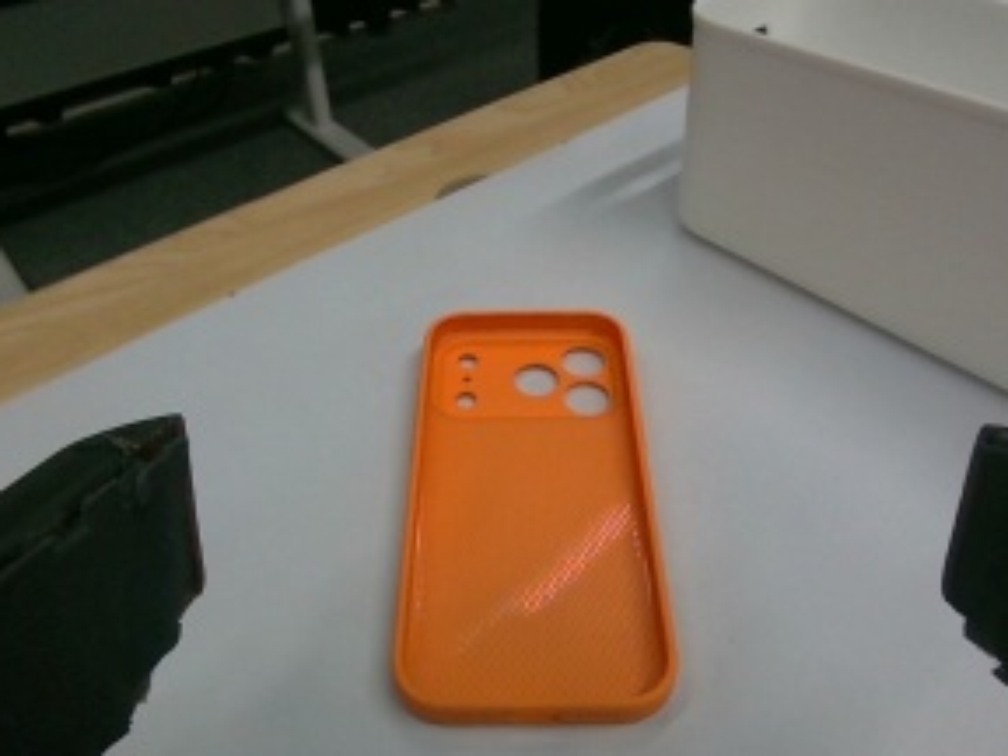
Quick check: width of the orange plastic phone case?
approximately 0.08 m

